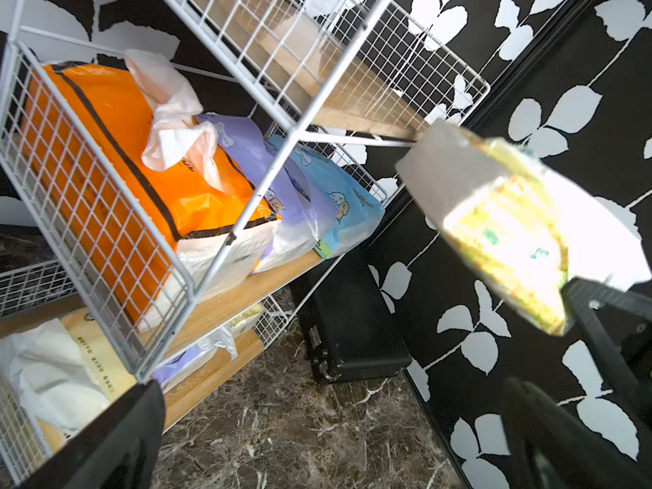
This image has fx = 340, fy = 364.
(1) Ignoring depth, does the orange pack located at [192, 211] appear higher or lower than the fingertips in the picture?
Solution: higher
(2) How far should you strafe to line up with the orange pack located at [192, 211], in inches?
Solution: left by 3.2 inches
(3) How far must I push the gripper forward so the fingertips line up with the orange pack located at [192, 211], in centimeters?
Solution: ~10.5 centimeters
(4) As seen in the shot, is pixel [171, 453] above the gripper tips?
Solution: no
